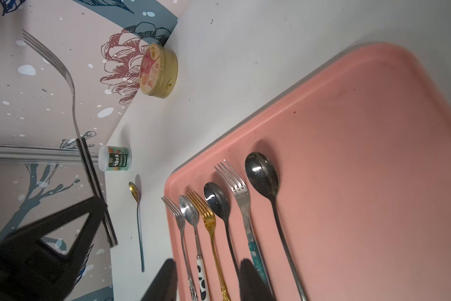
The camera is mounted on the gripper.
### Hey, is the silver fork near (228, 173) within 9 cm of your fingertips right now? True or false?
False

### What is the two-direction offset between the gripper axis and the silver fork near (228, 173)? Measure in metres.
Go 0.03 m to the right and 0.06 m down.

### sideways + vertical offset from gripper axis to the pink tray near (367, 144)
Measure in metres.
To line the gripper up with the pink tray near (367, 144) in its own frame, it should move 0.14 m to the right and 0.02 m up.

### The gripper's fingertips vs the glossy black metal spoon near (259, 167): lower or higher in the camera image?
In the camera image, the gripper's fingertips appear lower than the glossy black metal spoon near (259, 167).

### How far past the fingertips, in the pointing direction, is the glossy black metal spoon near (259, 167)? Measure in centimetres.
Looks like 14 cm.

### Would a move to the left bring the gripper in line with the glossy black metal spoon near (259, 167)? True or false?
False

